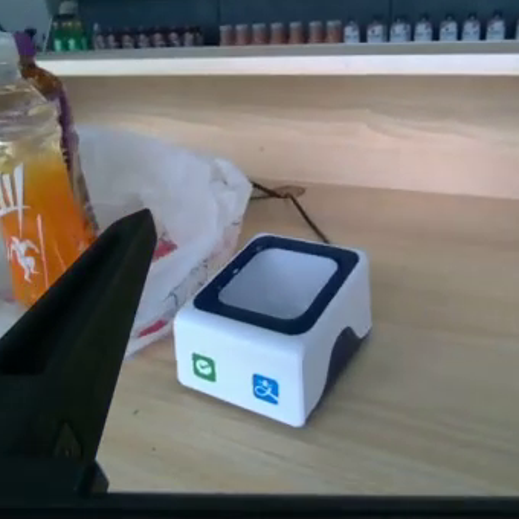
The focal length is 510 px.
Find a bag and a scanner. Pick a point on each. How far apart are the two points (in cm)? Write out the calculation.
Bag: pixel (180, 199), depth: about 54.3 cm
Scanner: pixel (275, 328), depth: about 30.2 cm
Difference across the image: about 15.5 cm
Depth difference = 54.3 - 30.2 = 24.1 cm
Distance = sqrt(difference across the image^2 + depth difference^2) = sqrt(15.5^2 + 24.1^2) = 28.7 cm
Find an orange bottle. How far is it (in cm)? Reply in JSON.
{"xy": [12, 199], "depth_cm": 37.3}
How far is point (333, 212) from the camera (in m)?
0.60
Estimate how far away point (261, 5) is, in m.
1.99
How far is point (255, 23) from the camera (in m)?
2.02
